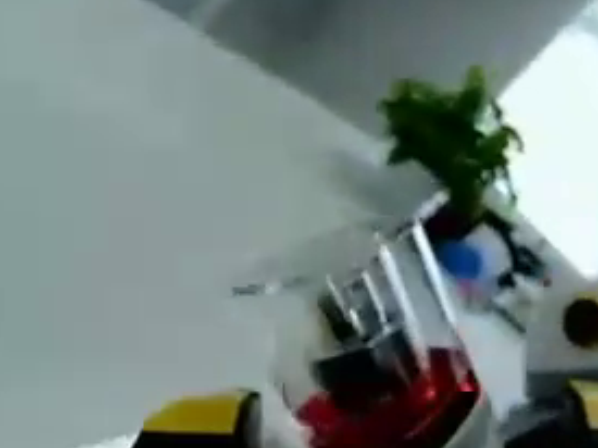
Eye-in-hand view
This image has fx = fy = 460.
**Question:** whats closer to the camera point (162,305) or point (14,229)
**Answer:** Point (14,229)

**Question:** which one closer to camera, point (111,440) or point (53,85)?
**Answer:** Point (111,440)

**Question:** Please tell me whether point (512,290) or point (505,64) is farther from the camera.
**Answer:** Point (505,64)

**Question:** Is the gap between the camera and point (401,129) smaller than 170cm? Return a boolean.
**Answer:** True

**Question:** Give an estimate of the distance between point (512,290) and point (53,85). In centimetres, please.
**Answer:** About 103.5cm

